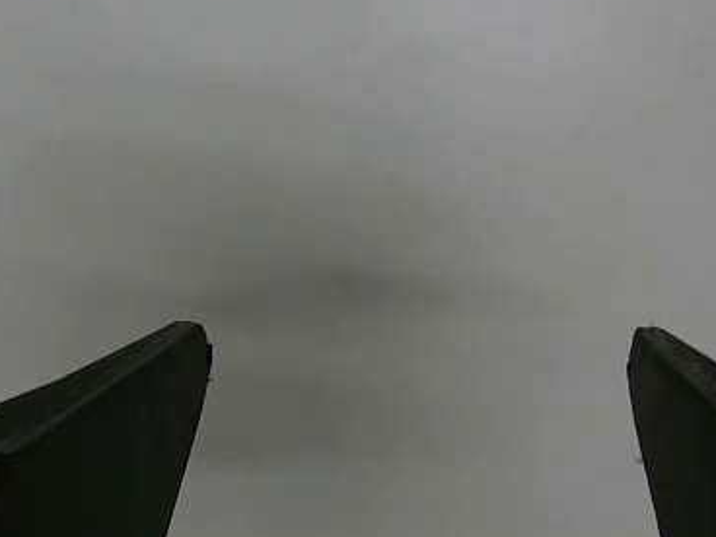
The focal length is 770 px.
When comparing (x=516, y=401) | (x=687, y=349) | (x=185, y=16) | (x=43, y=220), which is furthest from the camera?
(x=516, y=401)

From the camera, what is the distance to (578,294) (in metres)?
0.29

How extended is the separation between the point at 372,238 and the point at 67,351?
0.12m

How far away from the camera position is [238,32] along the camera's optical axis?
0.826 feet

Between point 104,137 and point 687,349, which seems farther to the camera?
point 104,137

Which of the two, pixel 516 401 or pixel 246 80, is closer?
pixel 246 80

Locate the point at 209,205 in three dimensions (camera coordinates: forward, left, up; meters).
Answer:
(0.272, 0.051, 0.022)

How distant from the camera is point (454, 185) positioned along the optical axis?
0.27 m

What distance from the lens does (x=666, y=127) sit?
10.46 inches

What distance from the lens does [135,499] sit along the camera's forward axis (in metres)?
0.12

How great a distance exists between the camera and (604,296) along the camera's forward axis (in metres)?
0.29

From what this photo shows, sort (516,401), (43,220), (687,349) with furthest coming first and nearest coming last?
(516,401), (43,220), (687,349)

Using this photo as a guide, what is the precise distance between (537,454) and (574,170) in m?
0.12

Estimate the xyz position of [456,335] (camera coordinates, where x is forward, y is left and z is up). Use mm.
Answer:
(293, -38, -26)

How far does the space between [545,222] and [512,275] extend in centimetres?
2.4

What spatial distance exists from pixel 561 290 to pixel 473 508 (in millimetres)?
104

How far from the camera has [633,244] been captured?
281mm

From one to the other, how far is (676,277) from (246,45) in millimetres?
181

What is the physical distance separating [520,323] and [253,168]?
11.6 cm

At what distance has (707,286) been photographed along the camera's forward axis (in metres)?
0.29

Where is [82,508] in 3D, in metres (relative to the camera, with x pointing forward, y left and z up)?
(0.107, 0.037, -0.032)

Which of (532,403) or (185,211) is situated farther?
(532,403)

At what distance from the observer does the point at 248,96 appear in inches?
10.21
